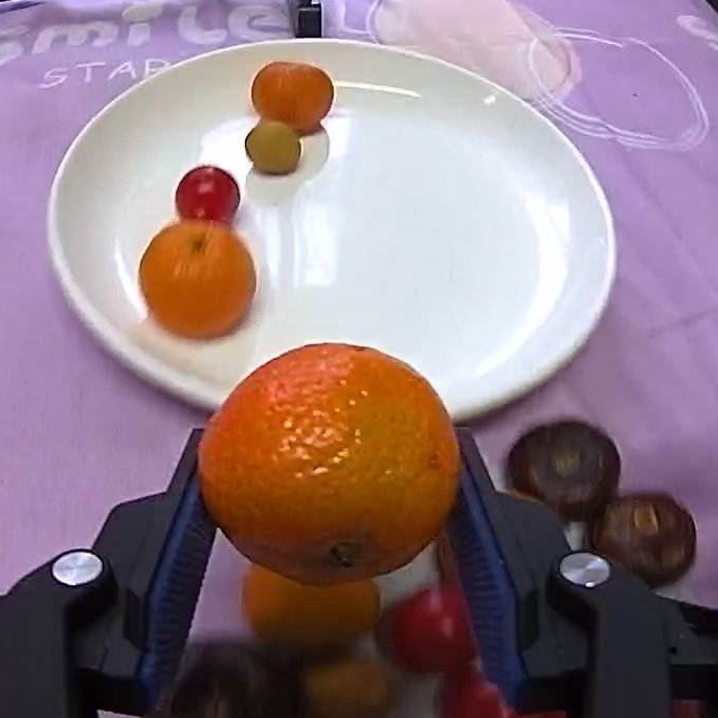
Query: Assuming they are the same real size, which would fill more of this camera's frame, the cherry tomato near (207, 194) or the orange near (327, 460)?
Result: The orange.
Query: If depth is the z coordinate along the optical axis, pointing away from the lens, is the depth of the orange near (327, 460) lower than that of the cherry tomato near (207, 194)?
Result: Yes.
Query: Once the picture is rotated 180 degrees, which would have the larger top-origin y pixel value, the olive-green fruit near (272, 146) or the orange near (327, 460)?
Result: The olive-green fruit.
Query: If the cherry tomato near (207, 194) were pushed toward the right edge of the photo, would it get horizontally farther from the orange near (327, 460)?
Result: No.
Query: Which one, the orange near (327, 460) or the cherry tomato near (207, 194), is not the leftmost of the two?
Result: The orange.
